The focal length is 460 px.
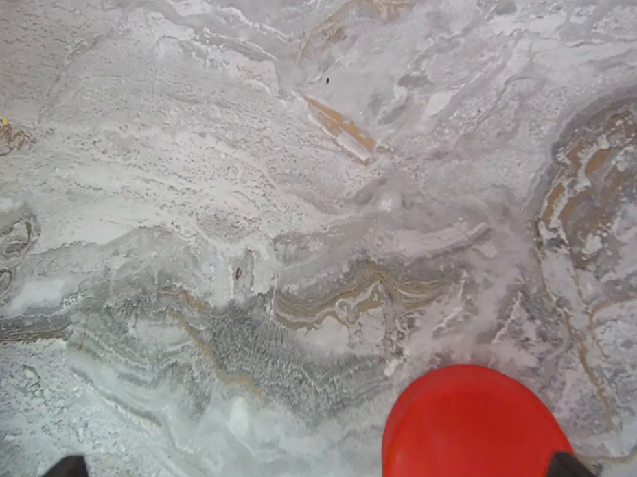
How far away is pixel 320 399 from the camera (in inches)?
8.14

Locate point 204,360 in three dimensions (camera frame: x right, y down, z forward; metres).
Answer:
(-0.055, 0.054, 0.223)

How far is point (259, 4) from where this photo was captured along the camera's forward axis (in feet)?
0.88

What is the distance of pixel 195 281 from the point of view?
0.23 meters

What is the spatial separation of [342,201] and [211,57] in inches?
4.64

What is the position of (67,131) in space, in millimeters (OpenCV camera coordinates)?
(-155, -62, 278)

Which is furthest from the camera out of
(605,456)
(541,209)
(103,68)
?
(103,68)

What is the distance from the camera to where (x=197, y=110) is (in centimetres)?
26.0

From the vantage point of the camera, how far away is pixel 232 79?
25.9 cm

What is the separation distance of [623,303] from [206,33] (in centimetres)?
25.0

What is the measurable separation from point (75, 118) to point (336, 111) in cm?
16.5

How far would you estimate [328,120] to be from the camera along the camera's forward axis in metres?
0.24

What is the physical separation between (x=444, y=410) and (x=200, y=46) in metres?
0.23

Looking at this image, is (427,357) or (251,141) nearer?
(427,357)

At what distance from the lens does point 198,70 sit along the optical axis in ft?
0.87

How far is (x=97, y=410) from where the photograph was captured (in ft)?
0.75

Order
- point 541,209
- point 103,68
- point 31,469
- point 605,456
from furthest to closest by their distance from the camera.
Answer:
1. point 103,68
2. point 31,469
3. point 541,209
4. point 605,456

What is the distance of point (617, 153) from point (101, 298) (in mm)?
257

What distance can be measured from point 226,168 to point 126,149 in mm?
67

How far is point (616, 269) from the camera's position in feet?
0.63

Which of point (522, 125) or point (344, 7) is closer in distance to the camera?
point (522, 125)

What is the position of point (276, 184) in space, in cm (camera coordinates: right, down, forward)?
(-2.2, -2.6, 23.7)

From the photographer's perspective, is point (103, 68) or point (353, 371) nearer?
point (353, 371)
